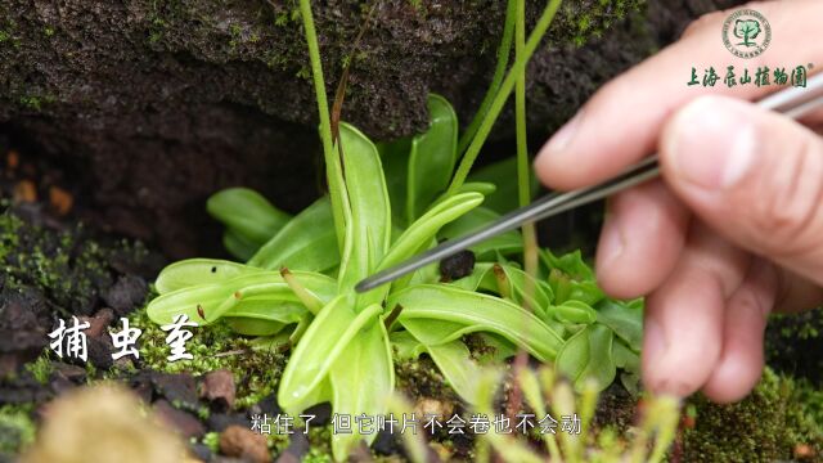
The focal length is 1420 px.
<question>Could you estimate how far the pebble @ (176, 389) is from the camera? Measure in mm. Roughly is fine.</question>
<answer>About 294 millimetres.</answer>
<question>Distance of the succulent green leaf @ (234, 295) from the lens? Measure in mm. Roughly is fine.</question>
<answer>About 301 millimetres.</answer>
<question>What distance separates the spot at (396, 162) from the camera? Measure in mm. Roughly is fine.</question>
<answer>About 359 millimetres.</answer>
<question>How far does the spot at (129, 292) lie from the point of view of this shot? Measure in mm. Roughly is fine.</question>
<answer>About 331 millimetres.</answer>
<question>Of the spot at (4, 156) and the spot at (370, 37), which sits deeper in the scene?</question>
<answer>The spot at (4, 156).</answer>
